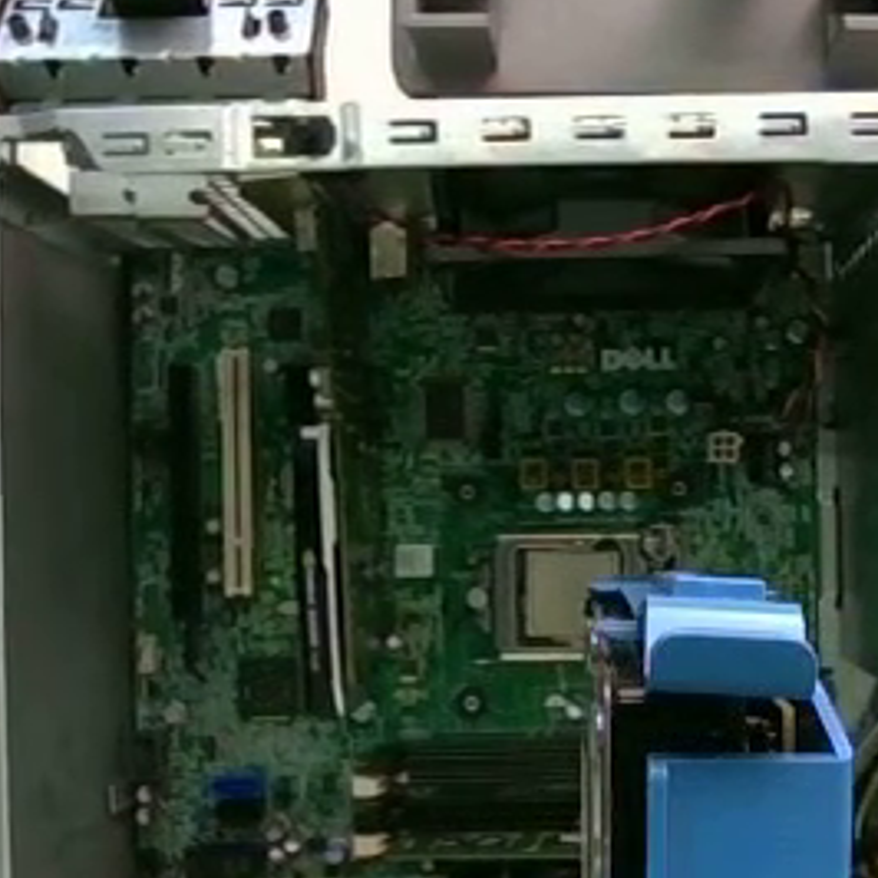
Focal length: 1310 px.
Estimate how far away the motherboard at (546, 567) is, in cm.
46.4
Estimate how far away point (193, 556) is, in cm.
45.5
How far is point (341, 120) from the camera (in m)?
0.308
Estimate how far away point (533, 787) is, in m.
0.458
